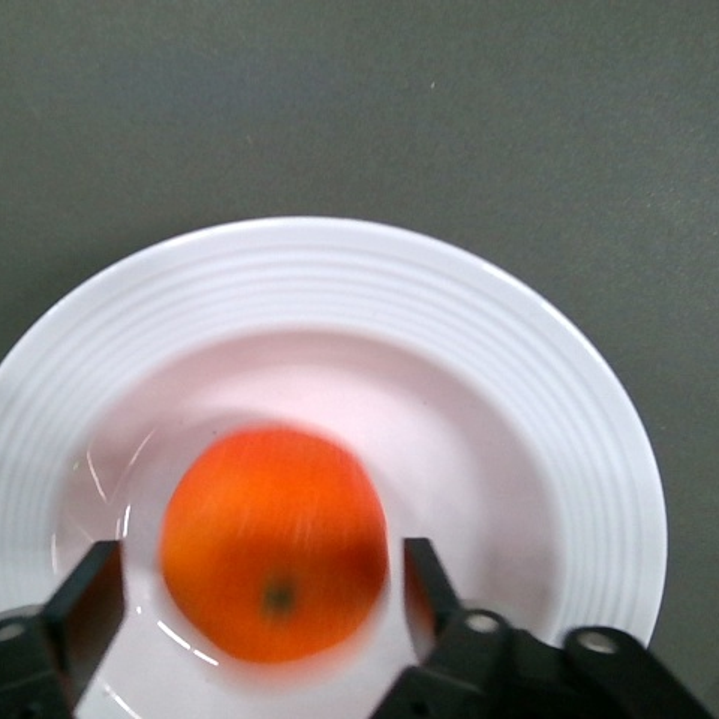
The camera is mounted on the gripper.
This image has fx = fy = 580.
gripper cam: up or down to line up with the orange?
up
